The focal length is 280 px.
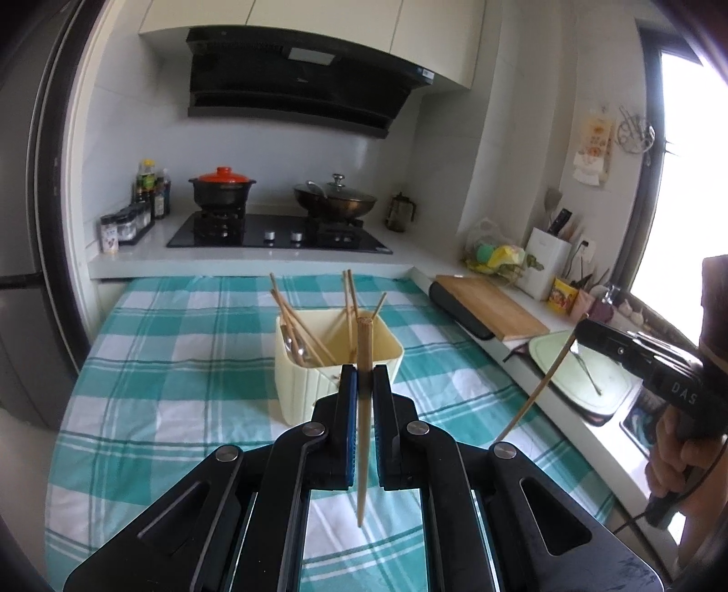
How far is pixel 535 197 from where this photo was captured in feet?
2.841

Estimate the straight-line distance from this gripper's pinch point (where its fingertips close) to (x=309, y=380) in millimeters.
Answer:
211

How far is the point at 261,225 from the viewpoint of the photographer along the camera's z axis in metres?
1.006

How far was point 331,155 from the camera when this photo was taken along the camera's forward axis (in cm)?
118.1

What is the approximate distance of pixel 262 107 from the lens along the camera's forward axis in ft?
2.898

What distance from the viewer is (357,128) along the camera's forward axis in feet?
3.533

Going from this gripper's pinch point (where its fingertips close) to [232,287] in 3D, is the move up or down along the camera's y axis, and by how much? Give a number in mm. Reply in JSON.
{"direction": "up", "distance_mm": 71}

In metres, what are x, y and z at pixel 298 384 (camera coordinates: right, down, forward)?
(-0.077, 0.101, 0.326)

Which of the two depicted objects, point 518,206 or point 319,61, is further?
point 518,206

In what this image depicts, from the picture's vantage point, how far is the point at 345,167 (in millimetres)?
1235

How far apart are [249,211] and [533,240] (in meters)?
1.209

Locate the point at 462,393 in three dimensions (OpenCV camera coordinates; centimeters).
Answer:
(19.7, 17.9, 50.4)

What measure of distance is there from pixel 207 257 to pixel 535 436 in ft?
2.899

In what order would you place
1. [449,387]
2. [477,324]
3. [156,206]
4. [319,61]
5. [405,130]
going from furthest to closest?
[405,130], [156,206], [319,61], [477,324], [449,387]

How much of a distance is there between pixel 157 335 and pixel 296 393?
35.1 cm

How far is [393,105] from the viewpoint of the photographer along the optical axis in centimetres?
99.2

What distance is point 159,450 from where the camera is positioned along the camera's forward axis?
26.5cm

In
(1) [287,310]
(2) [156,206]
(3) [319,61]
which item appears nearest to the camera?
(1) [287,310]

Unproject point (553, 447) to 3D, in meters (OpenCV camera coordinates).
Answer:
(0.364, 0.277, 0.388)

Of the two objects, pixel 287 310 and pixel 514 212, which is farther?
pixel 514 212

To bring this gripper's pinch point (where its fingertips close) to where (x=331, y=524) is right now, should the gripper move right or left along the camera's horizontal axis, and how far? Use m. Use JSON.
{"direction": "left", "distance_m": 0.035}

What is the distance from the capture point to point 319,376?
1.070 feet

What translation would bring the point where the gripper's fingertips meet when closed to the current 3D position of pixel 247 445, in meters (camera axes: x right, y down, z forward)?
(-0.156, 0.162, 0.195)

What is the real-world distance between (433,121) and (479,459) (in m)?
1.394

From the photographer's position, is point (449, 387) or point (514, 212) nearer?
point (449, 387)

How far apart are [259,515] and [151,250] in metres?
0.867

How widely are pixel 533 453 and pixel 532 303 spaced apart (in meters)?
0.643
